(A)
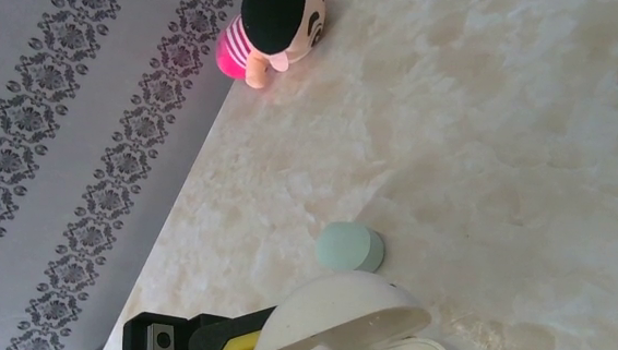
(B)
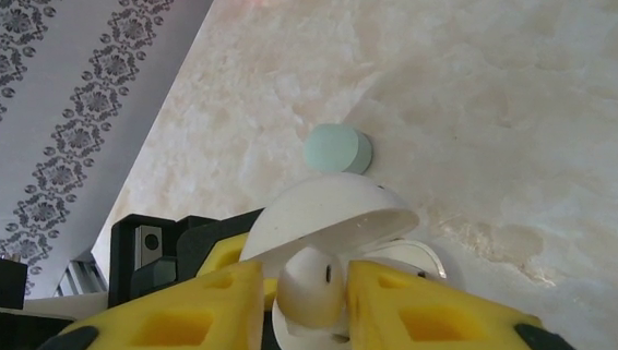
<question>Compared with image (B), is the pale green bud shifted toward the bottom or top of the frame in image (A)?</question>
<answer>bottom</answer>
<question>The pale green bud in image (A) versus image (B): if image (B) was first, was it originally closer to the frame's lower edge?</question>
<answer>no</answer>
